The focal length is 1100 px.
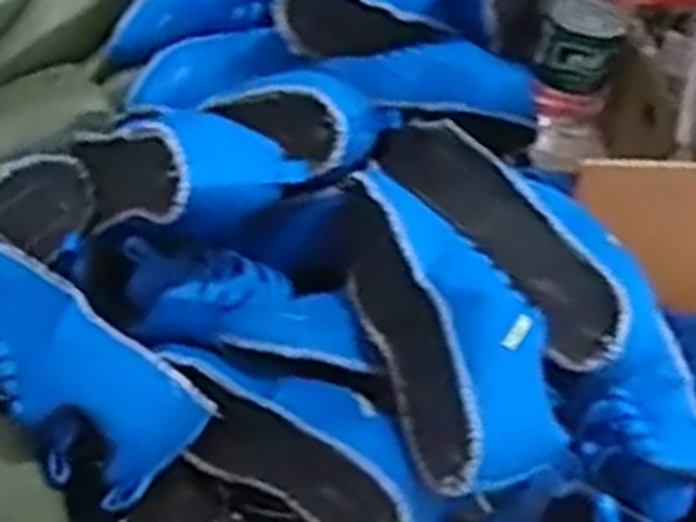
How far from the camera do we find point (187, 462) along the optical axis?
678 mm

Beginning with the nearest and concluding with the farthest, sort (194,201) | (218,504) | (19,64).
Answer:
(194,201) < (218,504) < (19,64)

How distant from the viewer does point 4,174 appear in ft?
2.292

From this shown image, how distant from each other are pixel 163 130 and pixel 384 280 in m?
0.154

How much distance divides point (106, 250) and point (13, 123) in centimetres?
16.3

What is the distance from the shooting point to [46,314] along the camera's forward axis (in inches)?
24.84

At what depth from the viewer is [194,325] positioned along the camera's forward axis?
0.674 metres

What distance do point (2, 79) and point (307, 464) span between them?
37.7 centimetres

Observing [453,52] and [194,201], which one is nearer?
[194,201]

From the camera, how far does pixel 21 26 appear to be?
80.1cm

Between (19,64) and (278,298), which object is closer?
(278,298)

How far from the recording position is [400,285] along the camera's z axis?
63.2 centimetres

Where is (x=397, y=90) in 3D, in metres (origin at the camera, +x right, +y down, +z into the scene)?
(0.036, -0.127, 0.829)

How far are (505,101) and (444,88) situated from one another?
0.050 meters

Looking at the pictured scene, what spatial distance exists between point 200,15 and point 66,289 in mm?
281

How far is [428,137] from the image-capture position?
2.320 feet

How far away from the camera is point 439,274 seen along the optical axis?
609 millimetres

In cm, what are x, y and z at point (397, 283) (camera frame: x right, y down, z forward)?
(2.8, 1.3, 63.5)

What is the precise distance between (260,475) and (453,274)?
0.533 ft

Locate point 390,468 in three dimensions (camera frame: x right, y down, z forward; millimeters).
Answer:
(22, 113, 604)

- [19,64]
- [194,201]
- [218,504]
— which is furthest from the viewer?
[19,64]

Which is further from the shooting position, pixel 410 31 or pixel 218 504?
pixel 410 31

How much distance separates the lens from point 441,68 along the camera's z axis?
850 mm
